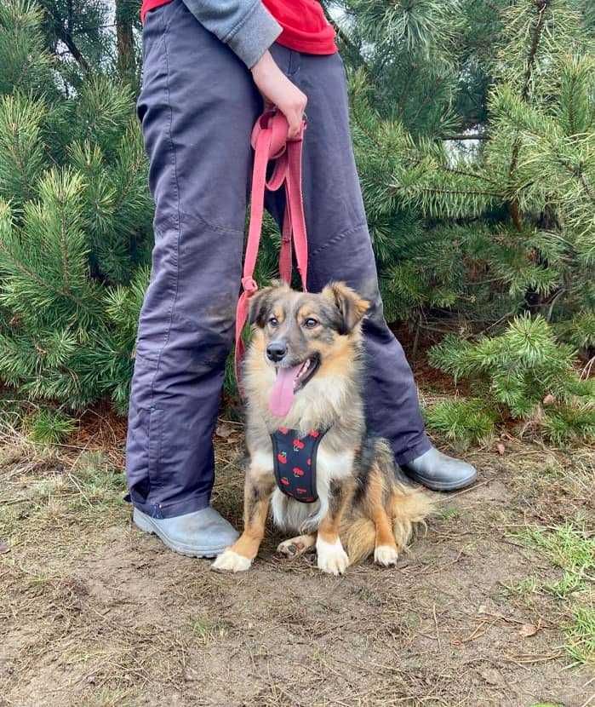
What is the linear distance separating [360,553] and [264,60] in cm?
179

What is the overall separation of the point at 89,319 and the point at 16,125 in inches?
36.4

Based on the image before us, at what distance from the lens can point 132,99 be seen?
131 inches

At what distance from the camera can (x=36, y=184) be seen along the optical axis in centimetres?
310

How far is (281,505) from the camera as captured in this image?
8.16 ft

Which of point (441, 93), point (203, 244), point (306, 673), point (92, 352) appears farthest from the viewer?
point (441, 93)

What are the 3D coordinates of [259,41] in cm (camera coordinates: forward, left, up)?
(210, 13, 103)

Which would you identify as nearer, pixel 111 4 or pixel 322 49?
pixel 322 49

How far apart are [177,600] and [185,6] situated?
6.46 ft

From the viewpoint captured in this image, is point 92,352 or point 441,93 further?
point 441,93

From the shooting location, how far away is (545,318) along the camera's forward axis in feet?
12.3

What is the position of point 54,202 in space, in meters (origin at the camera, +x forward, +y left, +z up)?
(2.75, 1.05, 0.65)

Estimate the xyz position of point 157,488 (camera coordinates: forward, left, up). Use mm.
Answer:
(2420, 531, -513)

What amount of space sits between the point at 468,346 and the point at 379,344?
861mm

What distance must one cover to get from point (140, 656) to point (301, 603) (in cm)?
53

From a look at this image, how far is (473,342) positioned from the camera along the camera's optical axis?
3838mm

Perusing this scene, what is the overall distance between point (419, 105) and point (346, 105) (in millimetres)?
1250

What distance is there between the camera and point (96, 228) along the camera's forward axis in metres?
3.07

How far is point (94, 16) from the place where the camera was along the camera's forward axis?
3.55 m

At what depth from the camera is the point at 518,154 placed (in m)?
3.05

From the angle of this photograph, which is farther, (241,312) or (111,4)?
(111,4)

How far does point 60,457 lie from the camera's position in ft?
10.4

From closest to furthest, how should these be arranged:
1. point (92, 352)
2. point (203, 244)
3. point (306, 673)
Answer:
point (306, 673) → point (203, 244) → point (92, 352)
